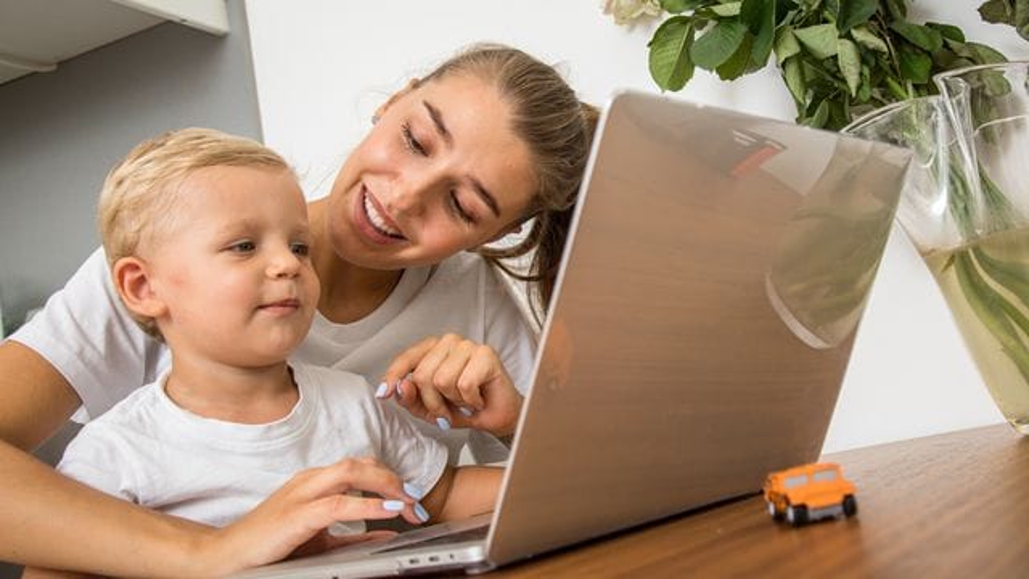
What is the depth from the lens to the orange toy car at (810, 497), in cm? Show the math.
Edge pixels: (764, 500), (853, 486)
Real span across the view ~ 5.2 cm
Apparent span = sqrt((853 - 764)**2 + (500 - 486)**2) = 90 px
Focal length ~ 990 px
Distance from the camera = focal length * real span / apparent span = 990 * 5.2 / 90 = 57.2 cm
